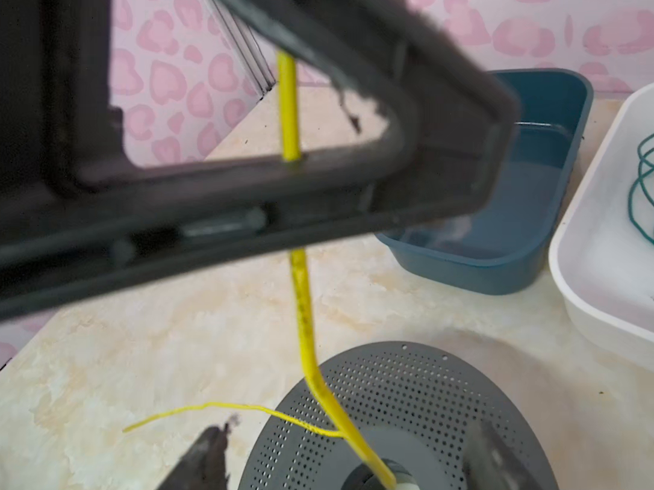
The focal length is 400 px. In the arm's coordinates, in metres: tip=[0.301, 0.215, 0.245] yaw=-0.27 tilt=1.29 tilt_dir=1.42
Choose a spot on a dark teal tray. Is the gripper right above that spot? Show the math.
Dark teal tray: pixel (520, 254)
Going straight down, the gripper lands: below the picture
Error right in the picture ≈ 0.076 m
Error up in the picture ≈ 0.165 m
Picture right, in the arm's axes = (cos(yaw), sin(yaw)) = (cos(-0.27), sin(-0.27)) = (0.964, -0.267)
Picture up, in the arm's axes = (-sin(yaw), cos(yaw)) = (0.267, 0.964)
Move = error right × picture right + error up × picture up = 0.076 × (0.964, -0.267) + 0.165 × (0.267, 0.964) = (0.117, 0.139) m
Target = tip + move = (0.301, 0.215) + (0.117, 0.139) = (0.418, 0.354) m
Distance to move = √(0.117² + 0.139²) = 0.182 m
Lined up (within 0.02 m)? 0.182 ≥ 0.02, so no
